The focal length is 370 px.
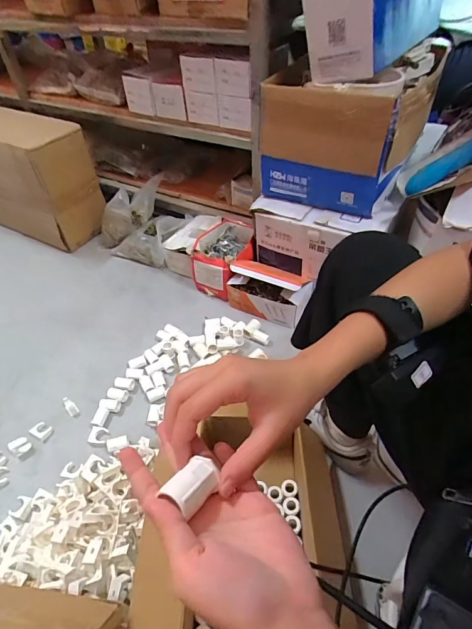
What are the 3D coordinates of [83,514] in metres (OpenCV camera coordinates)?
(-0.235, 0.309, 0.571)

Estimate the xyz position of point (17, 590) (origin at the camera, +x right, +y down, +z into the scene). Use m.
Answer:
(-0.273, 0.345, 0.462)

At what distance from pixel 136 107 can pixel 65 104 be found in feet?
0.903

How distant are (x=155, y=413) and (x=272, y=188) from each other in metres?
0.560

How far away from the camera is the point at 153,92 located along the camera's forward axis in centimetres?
90.8

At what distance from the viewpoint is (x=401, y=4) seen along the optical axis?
827mm

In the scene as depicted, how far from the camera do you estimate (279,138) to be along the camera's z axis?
75.6 cm

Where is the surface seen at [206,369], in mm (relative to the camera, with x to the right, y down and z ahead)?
(-21, 39, 264)

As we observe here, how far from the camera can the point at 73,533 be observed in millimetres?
551

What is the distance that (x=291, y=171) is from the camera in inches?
31.59

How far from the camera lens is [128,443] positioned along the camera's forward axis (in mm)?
720

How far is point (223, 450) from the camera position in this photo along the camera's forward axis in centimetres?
26.9

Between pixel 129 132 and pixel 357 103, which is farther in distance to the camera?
pixel 129 132

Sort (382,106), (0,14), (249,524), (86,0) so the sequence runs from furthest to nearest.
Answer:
(0,14) > (86,0) > (382,106) > (249,524)

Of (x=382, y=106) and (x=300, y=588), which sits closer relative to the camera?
(x=300, y=588)

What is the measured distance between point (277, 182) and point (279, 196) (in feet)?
0.106

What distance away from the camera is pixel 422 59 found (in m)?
0.751

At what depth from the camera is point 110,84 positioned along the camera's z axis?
1011 mm

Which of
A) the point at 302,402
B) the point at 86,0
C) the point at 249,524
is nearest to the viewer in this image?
the point at 249,524

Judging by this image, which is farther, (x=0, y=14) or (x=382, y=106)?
(x=0, y=14)

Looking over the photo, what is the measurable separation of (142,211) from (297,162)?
51.9cm

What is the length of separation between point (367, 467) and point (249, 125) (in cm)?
77.5

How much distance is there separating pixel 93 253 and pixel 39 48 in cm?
81.1
